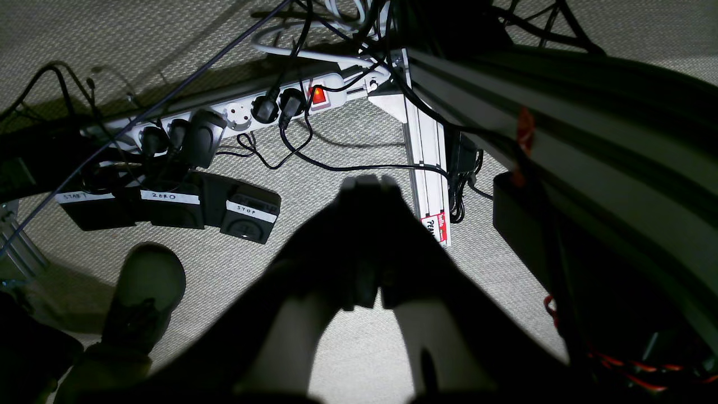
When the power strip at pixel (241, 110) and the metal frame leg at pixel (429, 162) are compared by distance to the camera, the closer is the power strip.
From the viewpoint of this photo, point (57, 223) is 0.589 m away.
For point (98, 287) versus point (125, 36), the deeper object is point (98, 287).
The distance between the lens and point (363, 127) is 0.561 m.
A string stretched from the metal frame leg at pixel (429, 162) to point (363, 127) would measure 0.136 m.
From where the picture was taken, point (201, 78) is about 0.511 m away.
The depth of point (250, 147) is 0.559 m.
